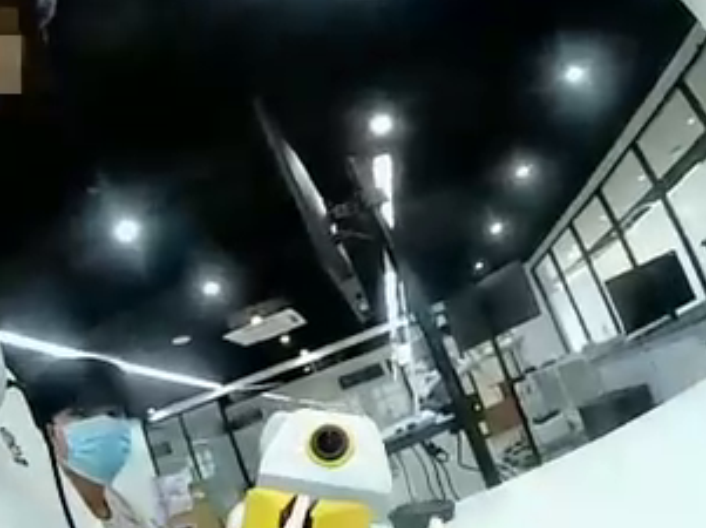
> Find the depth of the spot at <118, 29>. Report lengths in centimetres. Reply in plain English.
The spot at <118, 29> sits 200 centimetres from the camera.
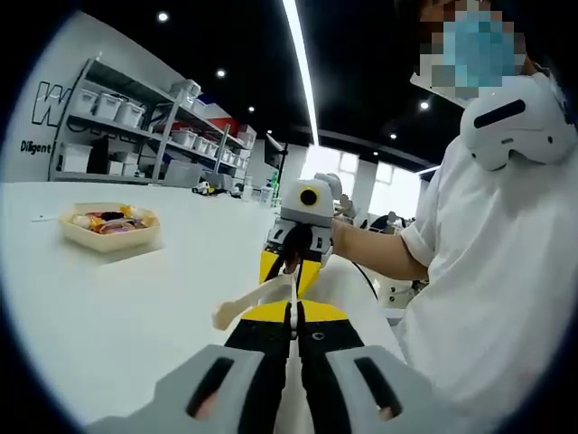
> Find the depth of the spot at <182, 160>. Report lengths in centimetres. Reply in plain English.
The spot at <182, 160> sits 264 centimetres from the camera.
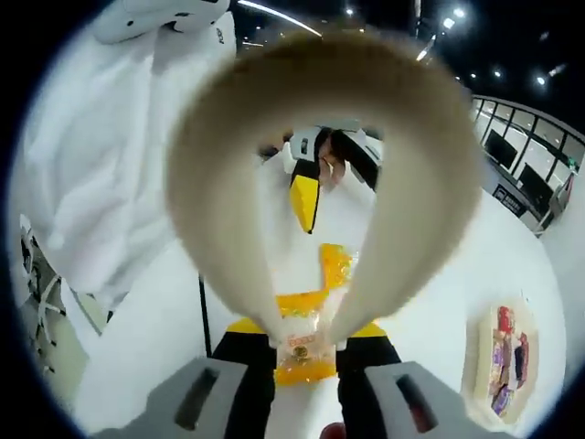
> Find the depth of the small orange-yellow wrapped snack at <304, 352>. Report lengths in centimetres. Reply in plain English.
The small orange-yellow wrapped snack at <304, 352> sits 11 centimetres from the camera.
